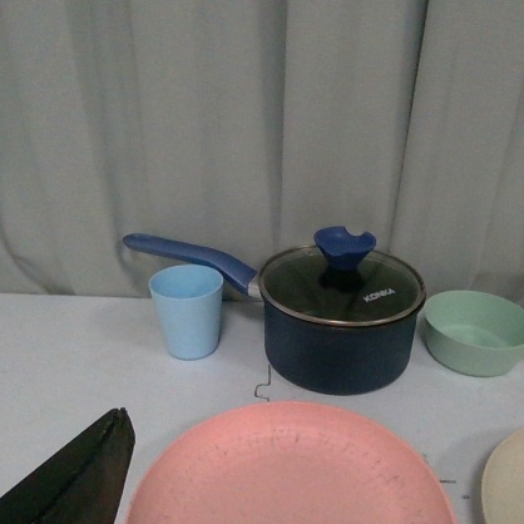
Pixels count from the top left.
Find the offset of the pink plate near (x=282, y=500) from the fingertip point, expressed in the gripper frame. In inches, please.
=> Along the gripper's own axes, the pink plate near (x=282, y=500) is offset from the fingertips by 0.3 inches to the left, 9.9 inches down and 7.2 inches forward.
